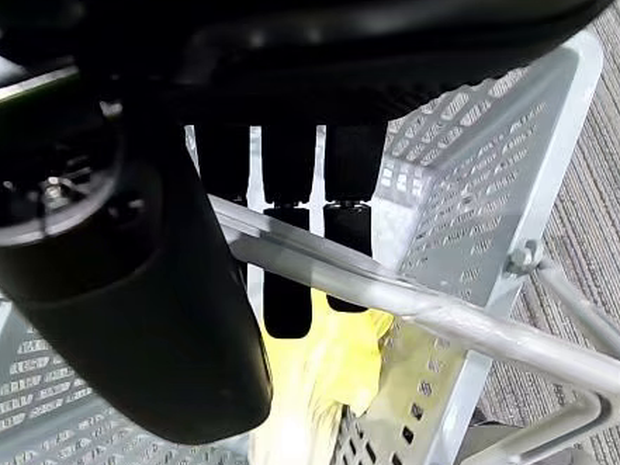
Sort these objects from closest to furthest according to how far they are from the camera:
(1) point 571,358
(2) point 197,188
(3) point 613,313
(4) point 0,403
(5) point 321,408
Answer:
(2) point 197,188 < (1) point 571,358 < (4) point 0,403 < (5) point 321,408 < (3) point 613,313

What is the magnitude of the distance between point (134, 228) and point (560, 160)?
253 millimetres

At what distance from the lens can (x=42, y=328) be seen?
0.06m

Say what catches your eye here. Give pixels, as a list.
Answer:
- pale yellow leafy vegetable [321,384]
- metal handle [471,328]

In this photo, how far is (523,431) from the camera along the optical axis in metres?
0.20

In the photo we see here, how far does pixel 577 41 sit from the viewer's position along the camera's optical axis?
25.9 centimetres

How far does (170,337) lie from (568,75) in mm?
276

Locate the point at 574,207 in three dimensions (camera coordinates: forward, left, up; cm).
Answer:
(67.4, -38.0, 3.4)

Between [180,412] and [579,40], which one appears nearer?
[180,412]

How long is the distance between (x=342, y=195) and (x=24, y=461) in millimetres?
299

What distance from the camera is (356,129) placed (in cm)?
11.0

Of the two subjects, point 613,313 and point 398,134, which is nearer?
point 398,134

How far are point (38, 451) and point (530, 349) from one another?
12.88 inches

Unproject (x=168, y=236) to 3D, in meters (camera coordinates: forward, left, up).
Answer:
(0.059, 0.020, -0.001)

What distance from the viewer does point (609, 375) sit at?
12.8cm

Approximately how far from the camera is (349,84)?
0.07 meters

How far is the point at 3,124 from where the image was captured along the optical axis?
52 mm

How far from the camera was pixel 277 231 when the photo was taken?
13.1 cm
